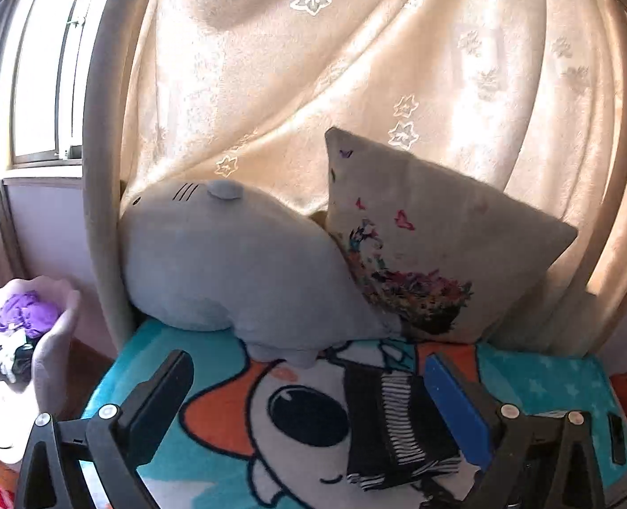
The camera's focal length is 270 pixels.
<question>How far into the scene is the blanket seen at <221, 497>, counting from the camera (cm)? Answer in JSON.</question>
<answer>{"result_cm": 18.8}</answer>
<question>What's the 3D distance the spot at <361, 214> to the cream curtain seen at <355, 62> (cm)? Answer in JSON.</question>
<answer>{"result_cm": 24.1}</answer>
